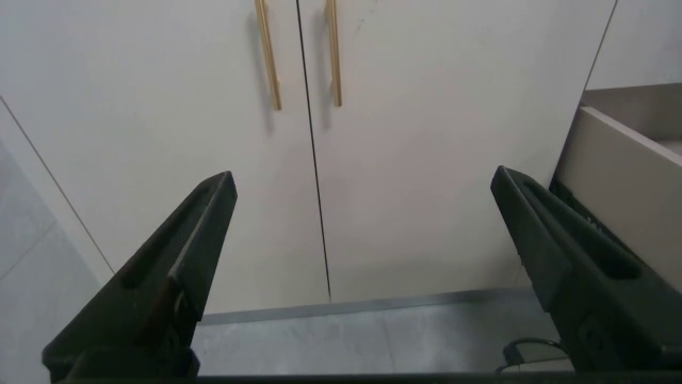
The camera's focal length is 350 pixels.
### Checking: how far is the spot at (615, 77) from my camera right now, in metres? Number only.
0.472

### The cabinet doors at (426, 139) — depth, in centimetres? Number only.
50.5

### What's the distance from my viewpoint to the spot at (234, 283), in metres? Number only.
0.655

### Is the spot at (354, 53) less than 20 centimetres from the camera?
no

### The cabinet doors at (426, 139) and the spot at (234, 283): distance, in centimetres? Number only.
43.3

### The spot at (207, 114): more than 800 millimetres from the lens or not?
no

